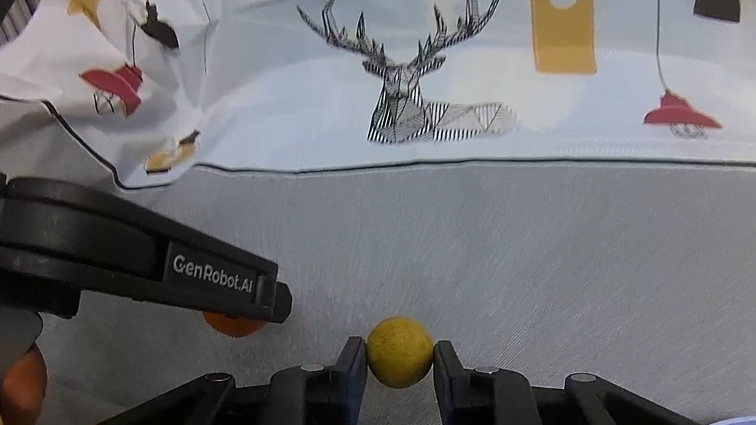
The span of the small yellow fruit located at (399,347) from edge to edge is 2.2 centimetres.
From where the picture was taken, the small yellow fruit located at (399,347) is about 13.4 centimetres away.
